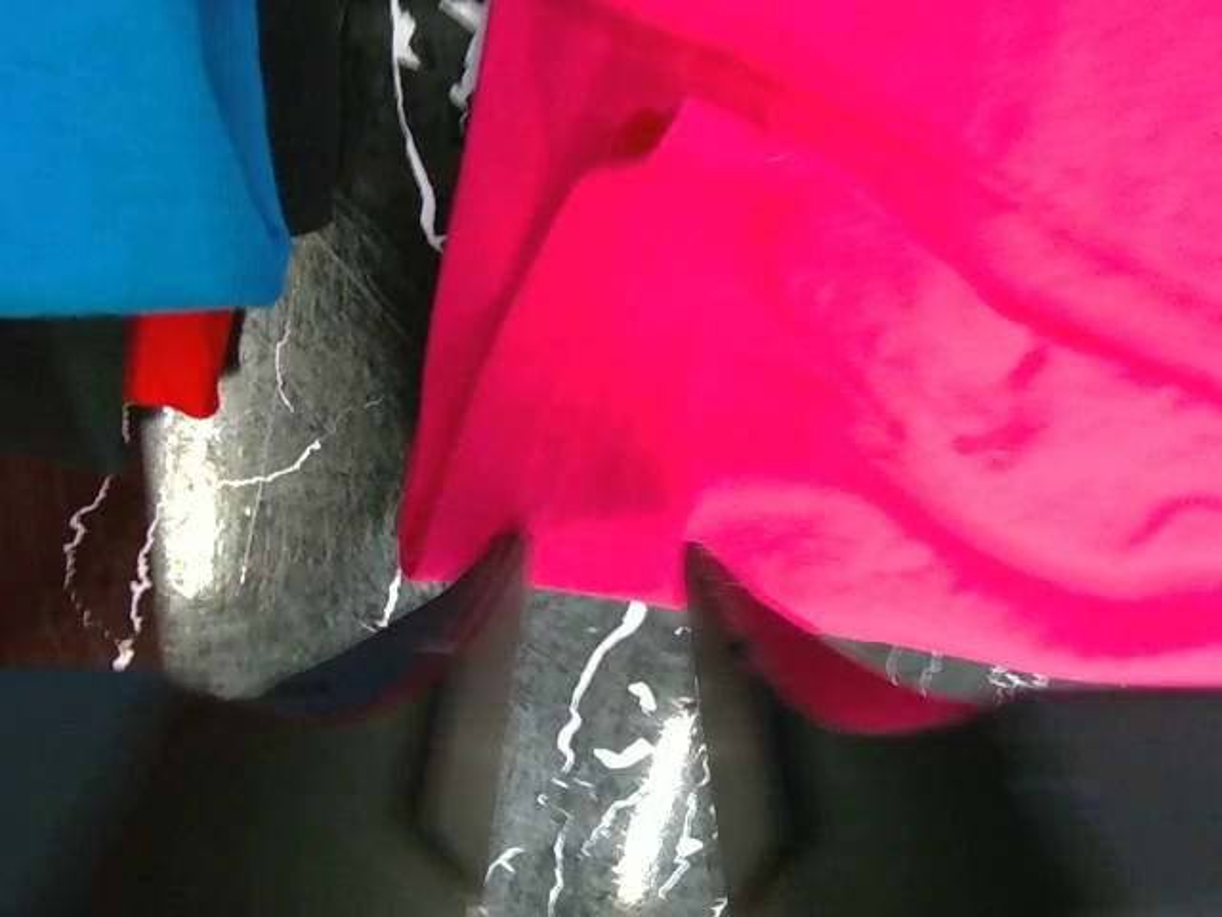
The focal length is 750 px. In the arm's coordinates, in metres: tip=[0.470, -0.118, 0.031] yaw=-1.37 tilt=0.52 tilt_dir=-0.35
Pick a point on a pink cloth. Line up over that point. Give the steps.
Pink cloth: at (833, 295)
Going straight down, the gripper lands at: (590, 535)
Gap right in the picture ≈ 0.048 m
Gap up in the picture ≈ 0.050 m
Picture right, in the arm's axes = (cos(yaw), sin(yaw)) = (cos(-1.37), sin(-1.37)) = (0.199, -0.980)
Picture up, in the arm's axes = (-sin(yaw), cos(yaw)) = (0.980, 0.199)
Move = gap right × picture right + gap up × picture up = 0.048 × (0.199, -0.980) + 0.050 × (0.980, 0.199) = (0.059, -0.037) m
New position = tip + move = (0.470, -0.118) + (0.059, -0.037) = (0.529, -0.155) m
Distance to move = √(0.059² + (-0.037)²) = 0.070 m
Lined up already (within 0.02 m)? 0.070 ≥ 0.02, so no
